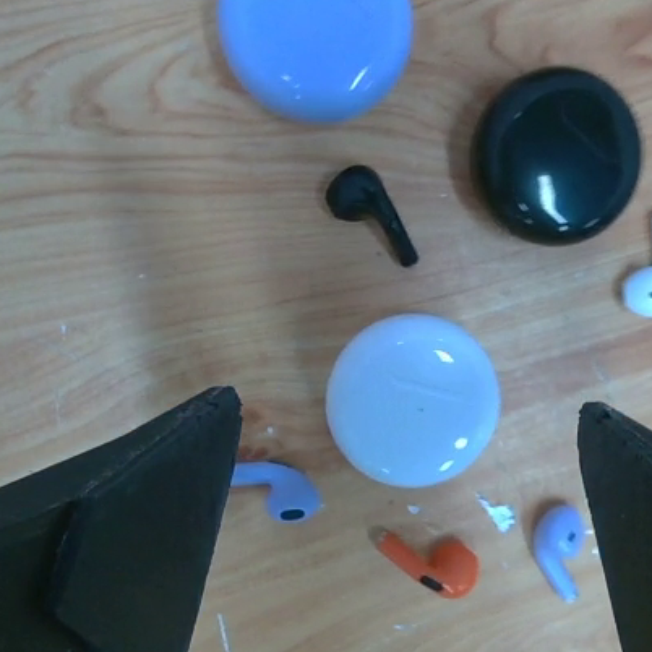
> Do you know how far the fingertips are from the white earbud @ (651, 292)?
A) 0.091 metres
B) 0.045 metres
A
